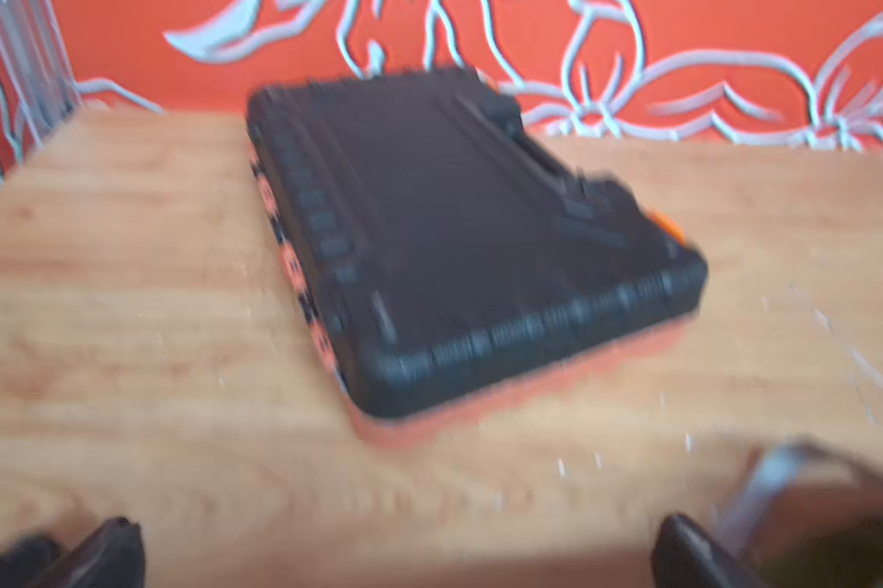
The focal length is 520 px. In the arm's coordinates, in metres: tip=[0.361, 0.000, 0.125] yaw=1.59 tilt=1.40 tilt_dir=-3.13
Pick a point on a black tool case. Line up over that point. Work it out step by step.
Black tool case: pixel (458, 247)
Spot straight below the gripper: below the picture
Gap right in the picture ≈ 0.032 m
Gap up in the picture ≈ 0.155 m
Picture right, in the arm's axes = (cos(yaw), sin(yaw)) = (cos(1.59), sin(1.59)) = (-0.019, 1.000)
Picture up, in the arm's axes = (-sin(yaw), cos(yaw)) = (-1.000, -0.019)
Move = gap right × picture right + gap up × picture up = 0.032 × (-0.019, 1.000) + 0.155 × (-1.000, -0.019) = (-0.156, 0.029) m
Target = tip + move = (0.361, 0.000) + (-0.156, 0.029) = (0.205, 0.029) m
Distance to move = √((-0.156)² + 0.029²) = 0.159 m
Lined up before moving (within 0.02 m)? 0.159 ≥ 0.02, so no
